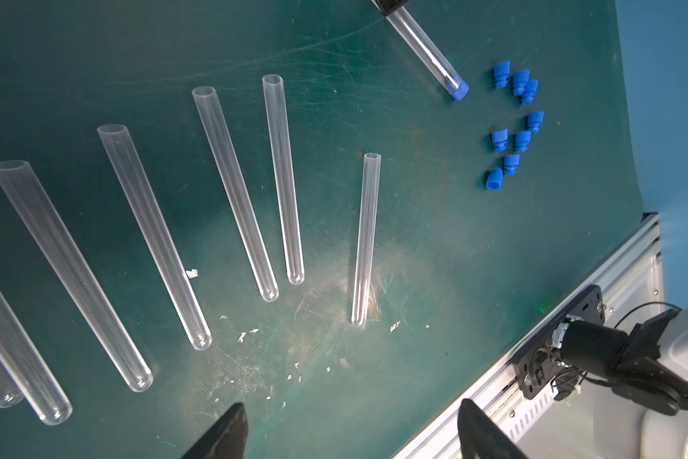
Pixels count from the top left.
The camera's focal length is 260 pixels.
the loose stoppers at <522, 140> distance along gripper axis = 0.27 meters
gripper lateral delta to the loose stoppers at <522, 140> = 0.20 meters right
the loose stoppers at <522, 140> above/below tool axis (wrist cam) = 0.05 meters up
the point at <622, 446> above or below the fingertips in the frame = below
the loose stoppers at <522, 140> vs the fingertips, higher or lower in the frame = higher
